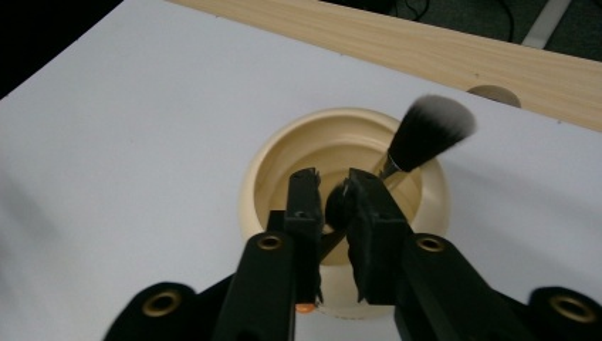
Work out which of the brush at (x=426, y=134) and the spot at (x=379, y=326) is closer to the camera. brush at (x=426, y=134)
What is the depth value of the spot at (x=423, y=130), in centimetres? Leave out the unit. 11.9
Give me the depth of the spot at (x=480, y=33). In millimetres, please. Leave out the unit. 1150
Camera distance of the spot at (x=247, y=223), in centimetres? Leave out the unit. 14.4
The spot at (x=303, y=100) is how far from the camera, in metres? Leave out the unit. 0.302
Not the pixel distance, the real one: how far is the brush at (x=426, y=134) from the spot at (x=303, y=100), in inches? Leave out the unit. 7.7
